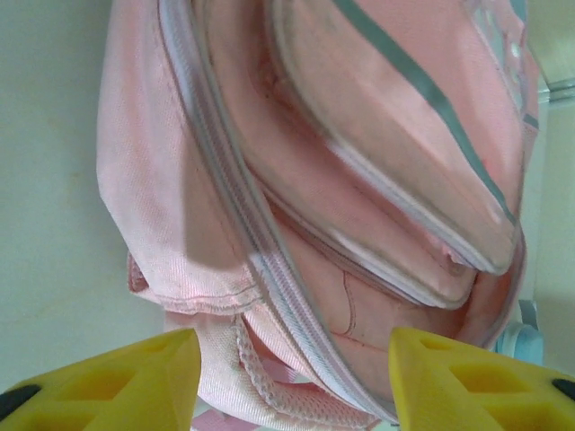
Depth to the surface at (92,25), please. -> 14.9 centimetres.
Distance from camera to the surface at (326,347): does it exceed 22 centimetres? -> Nope.
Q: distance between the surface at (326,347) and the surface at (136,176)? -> 8.8 centimetres.
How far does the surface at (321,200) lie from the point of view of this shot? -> 14.1 centimetres.
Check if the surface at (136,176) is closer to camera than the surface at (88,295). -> Yep.
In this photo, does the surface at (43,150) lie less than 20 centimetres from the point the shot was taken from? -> Yep.
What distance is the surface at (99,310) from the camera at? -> 15.1 centimetres.
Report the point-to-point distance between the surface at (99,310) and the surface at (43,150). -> 7.0 centimetres.
